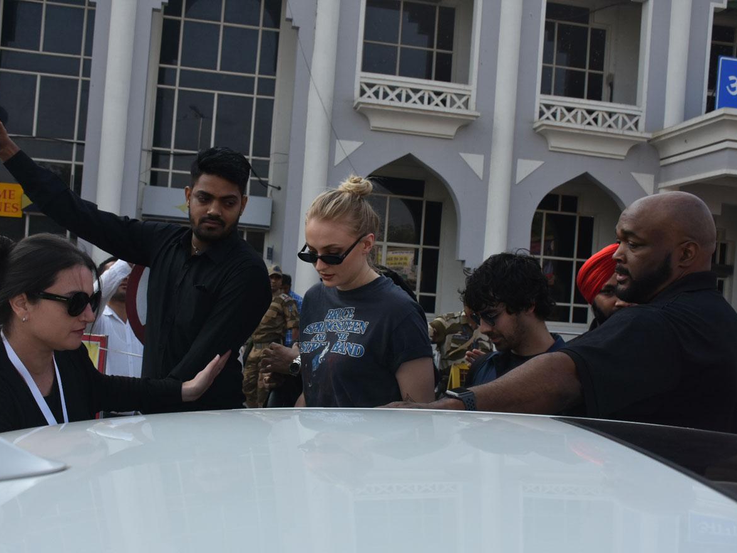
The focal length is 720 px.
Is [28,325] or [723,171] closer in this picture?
[28,325]

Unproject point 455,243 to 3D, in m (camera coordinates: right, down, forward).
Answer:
(1.61, -0.61, 13.40)

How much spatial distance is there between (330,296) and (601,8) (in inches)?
512

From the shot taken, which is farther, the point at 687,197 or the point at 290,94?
the point at 290,94

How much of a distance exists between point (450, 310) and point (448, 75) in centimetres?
434

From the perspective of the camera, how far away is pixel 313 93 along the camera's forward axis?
11609mm

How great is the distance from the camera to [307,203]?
455 inches

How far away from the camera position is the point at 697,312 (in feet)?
6.06

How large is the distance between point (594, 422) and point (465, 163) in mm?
11124

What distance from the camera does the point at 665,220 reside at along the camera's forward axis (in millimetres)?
2006

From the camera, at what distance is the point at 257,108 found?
12.8 metres

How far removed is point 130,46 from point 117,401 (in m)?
10.1

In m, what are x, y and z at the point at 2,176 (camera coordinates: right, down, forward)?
(-6.20, -1.70, 12.04)

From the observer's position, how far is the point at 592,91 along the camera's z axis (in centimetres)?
1402

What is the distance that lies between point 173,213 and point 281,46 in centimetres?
359

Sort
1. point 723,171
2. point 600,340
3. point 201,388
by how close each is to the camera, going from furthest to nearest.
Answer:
point 723,171 → point 201,388 → point 600,340

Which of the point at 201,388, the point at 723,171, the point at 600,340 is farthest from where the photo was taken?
the point at 723,171

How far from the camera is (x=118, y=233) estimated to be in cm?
288

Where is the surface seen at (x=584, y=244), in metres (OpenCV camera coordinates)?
(4.13, -0.61, 14.03)

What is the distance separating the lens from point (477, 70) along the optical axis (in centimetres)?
1217

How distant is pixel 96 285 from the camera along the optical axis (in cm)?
255

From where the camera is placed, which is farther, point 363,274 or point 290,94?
point 290,94

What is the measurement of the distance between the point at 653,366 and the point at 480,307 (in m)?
1.00
